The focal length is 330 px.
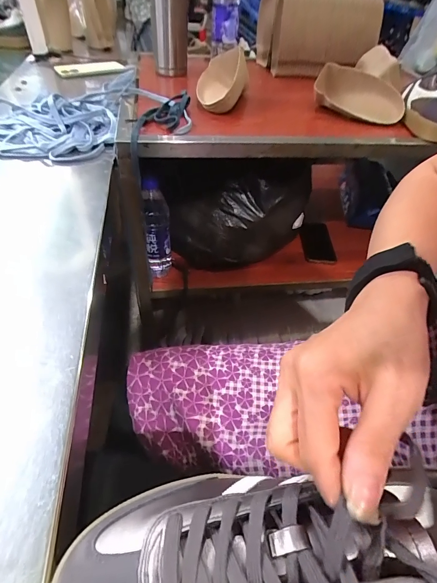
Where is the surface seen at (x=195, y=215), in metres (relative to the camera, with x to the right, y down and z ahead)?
(-0.053, -0.176, 0.765)

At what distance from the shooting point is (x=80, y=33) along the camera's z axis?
3.616 ft

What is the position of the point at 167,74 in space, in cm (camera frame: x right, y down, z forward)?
(-12.6, -54.0, 82.0)

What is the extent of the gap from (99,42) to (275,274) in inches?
37.02

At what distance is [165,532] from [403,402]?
0.14m

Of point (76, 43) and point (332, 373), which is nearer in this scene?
point (332, 373)

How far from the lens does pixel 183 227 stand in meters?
0.78

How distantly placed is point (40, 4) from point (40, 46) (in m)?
0.11

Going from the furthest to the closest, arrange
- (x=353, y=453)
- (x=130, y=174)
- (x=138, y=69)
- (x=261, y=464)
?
(x=138, y=69)
(x=130, y=174)
(x=261, y=464)
(x=353, y=453)

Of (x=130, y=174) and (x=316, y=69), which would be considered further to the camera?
(x=316, y=69)

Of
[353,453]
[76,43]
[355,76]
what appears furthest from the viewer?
[76,43]

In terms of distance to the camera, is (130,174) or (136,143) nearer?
(136,143)

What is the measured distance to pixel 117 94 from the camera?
65.8 centimetres

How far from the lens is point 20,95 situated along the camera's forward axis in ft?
2.49

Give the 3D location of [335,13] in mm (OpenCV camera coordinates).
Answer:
(270, -638, 757)

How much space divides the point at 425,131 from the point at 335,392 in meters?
0.63

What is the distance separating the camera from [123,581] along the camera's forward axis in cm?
16.1

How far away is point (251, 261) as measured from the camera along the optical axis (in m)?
0.80

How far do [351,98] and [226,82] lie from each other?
0.26m

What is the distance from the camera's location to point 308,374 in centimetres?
16.3

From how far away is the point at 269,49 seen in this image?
84.9 cm

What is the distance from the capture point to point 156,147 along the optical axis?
19.85 inches

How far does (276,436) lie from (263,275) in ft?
2.08
